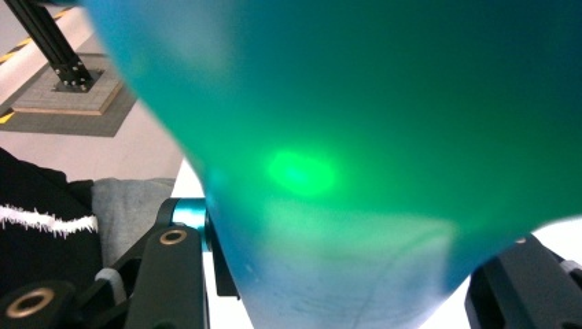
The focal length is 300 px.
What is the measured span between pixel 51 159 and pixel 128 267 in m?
1.448

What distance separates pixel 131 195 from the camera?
1.211ft

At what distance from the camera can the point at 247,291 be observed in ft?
0.285

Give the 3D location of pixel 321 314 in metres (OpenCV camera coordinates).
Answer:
(0.008, 0.038, 0.076)

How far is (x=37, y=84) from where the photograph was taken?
1503 mm

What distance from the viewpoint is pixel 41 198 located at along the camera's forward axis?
0.304m

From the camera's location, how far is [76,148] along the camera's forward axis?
121.7cm

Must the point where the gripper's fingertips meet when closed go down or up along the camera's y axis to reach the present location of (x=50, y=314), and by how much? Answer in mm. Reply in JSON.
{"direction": "down", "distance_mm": 19}

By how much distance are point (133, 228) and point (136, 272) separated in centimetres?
29.7

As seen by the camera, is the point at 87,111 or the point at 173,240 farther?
the point at 87,111

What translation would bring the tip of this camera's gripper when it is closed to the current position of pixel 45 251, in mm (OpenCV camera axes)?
(-232, 71, 158)

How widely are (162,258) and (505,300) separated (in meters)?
0.073

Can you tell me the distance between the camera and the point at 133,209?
13.92 inches

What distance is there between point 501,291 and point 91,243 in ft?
1.139

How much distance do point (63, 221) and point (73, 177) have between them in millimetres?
1021

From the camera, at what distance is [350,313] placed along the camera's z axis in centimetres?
7.4

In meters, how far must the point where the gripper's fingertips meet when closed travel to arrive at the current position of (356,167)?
0.057

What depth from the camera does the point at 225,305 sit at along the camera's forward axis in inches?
7.72

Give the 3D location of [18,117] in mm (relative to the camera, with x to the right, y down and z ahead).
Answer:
(-1261, -223, 1375)

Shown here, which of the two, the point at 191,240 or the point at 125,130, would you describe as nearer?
the point at 191,240

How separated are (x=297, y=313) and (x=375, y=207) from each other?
0.042 m

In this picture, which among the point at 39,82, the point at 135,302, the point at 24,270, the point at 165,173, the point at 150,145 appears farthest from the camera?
the point at 39,82

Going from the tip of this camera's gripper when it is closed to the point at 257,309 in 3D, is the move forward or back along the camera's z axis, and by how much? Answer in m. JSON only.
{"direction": "back", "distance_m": 0.021}

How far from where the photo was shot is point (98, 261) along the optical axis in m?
0.296

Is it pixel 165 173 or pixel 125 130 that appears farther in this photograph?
pixel 125 130

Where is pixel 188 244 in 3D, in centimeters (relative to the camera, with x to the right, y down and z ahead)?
(-2.4, 1.9, 7.1)

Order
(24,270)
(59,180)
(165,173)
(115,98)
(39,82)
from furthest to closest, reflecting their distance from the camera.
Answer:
(39,82) > (115,98) > (165,173) > (59,180) > (24,270)
